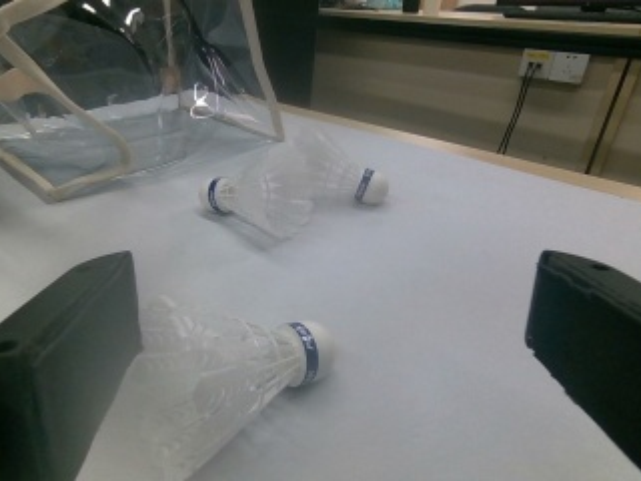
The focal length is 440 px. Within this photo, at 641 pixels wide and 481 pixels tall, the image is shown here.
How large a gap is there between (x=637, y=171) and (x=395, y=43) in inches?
36.63

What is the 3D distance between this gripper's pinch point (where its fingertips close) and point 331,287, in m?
0.137

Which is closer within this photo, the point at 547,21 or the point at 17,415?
the point at 17,415

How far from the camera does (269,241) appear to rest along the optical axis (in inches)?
11.39

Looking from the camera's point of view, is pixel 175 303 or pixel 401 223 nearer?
pixel 175 303

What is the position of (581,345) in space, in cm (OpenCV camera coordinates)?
(4.6, 1.9, 7.9)

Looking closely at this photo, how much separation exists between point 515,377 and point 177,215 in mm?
239

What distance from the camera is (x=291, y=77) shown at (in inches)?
52.65

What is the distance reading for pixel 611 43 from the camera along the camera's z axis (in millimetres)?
1311

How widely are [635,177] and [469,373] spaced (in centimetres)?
153.3

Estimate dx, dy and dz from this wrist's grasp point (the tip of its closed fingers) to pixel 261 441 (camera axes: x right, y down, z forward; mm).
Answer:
(-24, 69, 49)

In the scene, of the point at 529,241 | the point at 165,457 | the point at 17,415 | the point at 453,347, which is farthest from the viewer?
the point at 529,241

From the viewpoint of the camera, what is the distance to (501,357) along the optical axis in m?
0.207

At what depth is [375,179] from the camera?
33.3 centimetres

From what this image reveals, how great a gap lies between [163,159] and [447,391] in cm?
32.8

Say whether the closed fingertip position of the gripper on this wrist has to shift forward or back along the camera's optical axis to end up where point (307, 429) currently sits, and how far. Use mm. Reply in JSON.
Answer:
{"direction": "forward", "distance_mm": 55}

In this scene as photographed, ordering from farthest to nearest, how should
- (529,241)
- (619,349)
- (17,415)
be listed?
(529,241) > (619,349) > (17,415)

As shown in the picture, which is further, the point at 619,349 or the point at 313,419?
the point at 313,419

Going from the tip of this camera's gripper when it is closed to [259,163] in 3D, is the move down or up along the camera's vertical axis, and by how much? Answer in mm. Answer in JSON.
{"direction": "up", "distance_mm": 58}

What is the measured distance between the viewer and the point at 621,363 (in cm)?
7.1

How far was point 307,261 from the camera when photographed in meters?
0.270

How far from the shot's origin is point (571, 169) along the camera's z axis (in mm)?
1504

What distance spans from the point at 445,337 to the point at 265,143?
313mm

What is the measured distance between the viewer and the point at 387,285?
252 mm

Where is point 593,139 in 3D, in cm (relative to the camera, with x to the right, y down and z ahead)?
(86.8, -32.3, 143.3)

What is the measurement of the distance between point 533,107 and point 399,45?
546 mm

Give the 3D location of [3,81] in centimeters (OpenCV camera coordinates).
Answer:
(-20.0, -10.1, 26.1)
